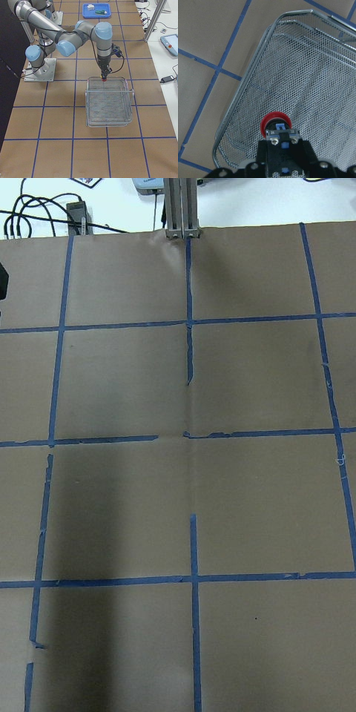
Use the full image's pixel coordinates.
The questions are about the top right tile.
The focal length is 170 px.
**Question:** Shift the hand to face the button at <274, 120>: how much over and up or down? I need it in millimetres. Reply in plain English.
**Answer:** 7 millimetres to the left and 16 millimetres up, then it's aligned.

**Question:** How far back from the lens is the button at <274, 120>? I need it in millimetres. Reply in plain English.
**Answer:** About 203 millimetres from the camera.

